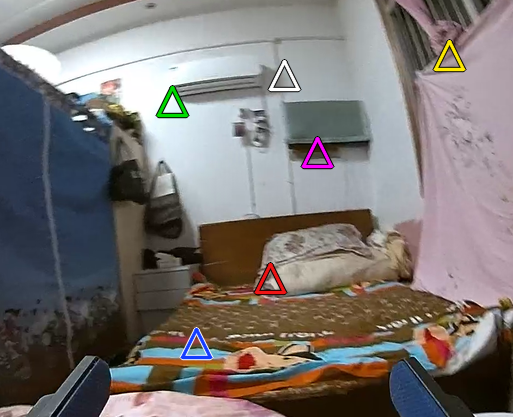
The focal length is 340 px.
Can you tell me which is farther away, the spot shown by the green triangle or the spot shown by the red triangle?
The spot shown by the green triangle
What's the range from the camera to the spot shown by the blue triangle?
1.02m
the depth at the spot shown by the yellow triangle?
1.37m
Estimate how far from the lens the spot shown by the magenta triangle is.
2.82m
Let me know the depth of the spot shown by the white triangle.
2.92m
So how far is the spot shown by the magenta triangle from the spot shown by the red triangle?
1.24m
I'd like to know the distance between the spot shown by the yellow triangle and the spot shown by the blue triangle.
1.74m
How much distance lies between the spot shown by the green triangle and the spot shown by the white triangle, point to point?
1.03m
